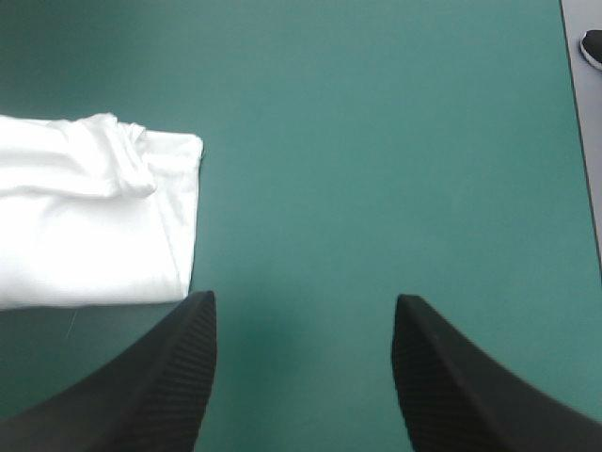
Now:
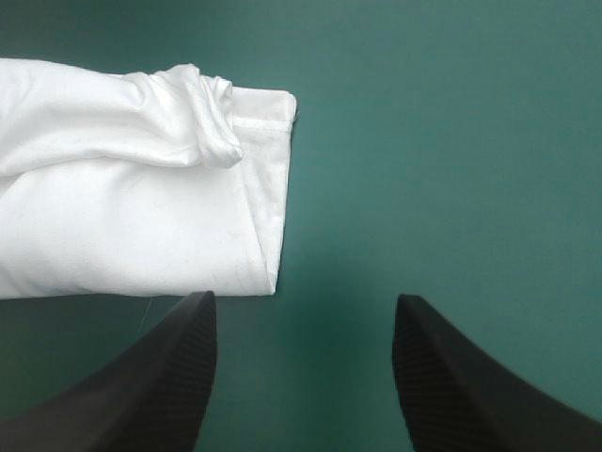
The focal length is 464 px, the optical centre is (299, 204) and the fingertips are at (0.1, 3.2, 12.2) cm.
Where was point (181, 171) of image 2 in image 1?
[102, 201]
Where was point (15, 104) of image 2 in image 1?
out of view
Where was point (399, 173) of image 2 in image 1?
[289, 199]
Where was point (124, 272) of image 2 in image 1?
[53, 286]
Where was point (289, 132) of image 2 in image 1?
[197, 167]
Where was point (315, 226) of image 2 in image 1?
[221, 243]
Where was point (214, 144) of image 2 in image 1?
[131, 179]
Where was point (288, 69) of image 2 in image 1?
[195, 116]
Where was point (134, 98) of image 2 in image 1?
[59, 141]
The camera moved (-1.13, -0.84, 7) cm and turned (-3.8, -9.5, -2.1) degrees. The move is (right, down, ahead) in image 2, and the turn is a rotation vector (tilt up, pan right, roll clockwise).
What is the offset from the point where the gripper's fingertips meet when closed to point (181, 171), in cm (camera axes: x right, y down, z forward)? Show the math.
In image 1: (102, 201)
Lens distortion: small
With the camera's turn undone = (102, 201) rotated by (3.8, 9.5, 2.1) degrees = (188, 166)
Parallax in x = 188 - 181 = 7 px, too small to triangulate
Depth by eye ≈ 27.6 cm
Right of the camera = (x - centre x) × depth / focal length = (181 - 299) × 27.6 / 464 = -7.0 cm
Down from the camera = (y - centre y) × depth / focal length = (171 - 204) × 27.6 / 464 = -2.0 cm
From the fingertips = (right, down, depth) - fingertips = (-7.0, -2.0, 27.6) - (0.1, 3.2, 12.2) = (-7.1, -5.2, 15.4) cm
Would the fingertips close on that exact spot? no
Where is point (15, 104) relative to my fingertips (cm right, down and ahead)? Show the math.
In image 1: out of view, so can't triangulate
Depth by eye ≈ 26.7 cm
Right of the camera ≈ -16.2 cm
Down from the camera ≈ -5.7 cm
From the fingertips = (right, down, depth) - fingertips = (-16.2, -5.7, 26.7) - (0.1, 3.2, 12.2) = (-16.3, -8.9, 14.5) cm
Would the fingertips close on that exact spot? no
